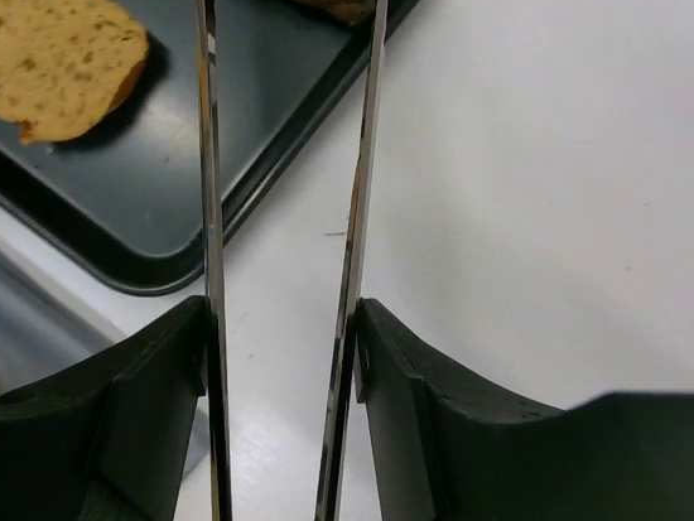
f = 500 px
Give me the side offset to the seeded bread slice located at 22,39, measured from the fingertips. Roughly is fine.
left: 12 cm

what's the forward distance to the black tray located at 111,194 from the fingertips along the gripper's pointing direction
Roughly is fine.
10 cm

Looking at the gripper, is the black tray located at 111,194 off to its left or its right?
left

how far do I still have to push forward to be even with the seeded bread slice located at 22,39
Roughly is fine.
14 cm

